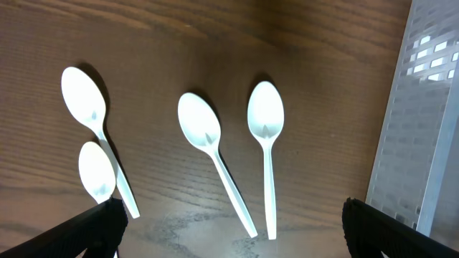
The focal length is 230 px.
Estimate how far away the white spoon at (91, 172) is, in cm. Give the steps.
Real size ≈ 3.5 cm
Endpoints: (80, 177), (111, 166)
Apparent size = √((111 − 80)² + (177 − 166)²) = 33 px
Distance from the camera = focal length × real size ÷ apparent size = 230 × 3.5 ÷ 33 = 24.4 cm
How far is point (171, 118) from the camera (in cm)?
24.8
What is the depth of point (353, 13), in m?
0.247
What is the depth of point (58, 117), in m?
0.246
